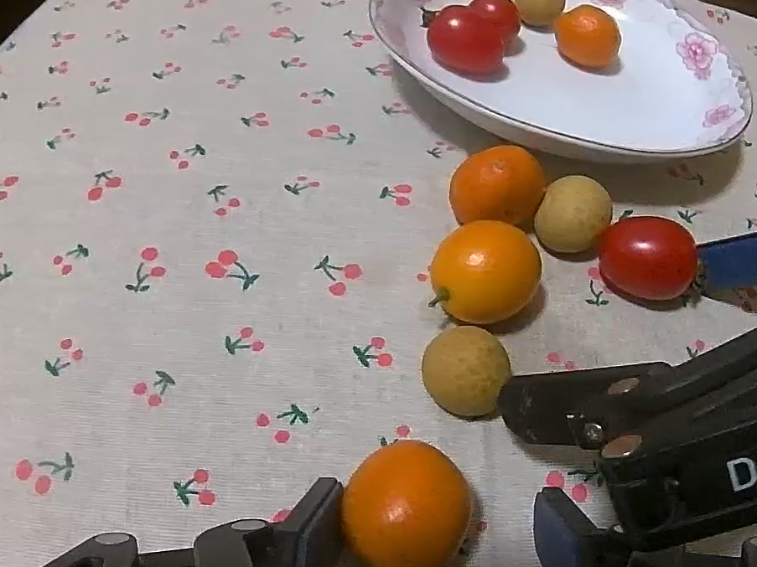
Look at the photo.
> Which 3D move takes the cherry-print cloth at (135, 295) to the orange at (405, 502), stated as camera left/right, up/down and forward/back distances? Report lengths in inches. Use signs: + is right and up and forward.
(3.7, -2.1, -2.0)
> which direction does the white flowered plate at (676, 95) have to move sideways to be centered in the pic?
left
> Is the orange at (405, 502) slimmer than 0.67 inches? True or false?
false
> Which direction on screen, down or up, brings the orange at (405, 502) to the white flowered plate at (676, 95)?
up
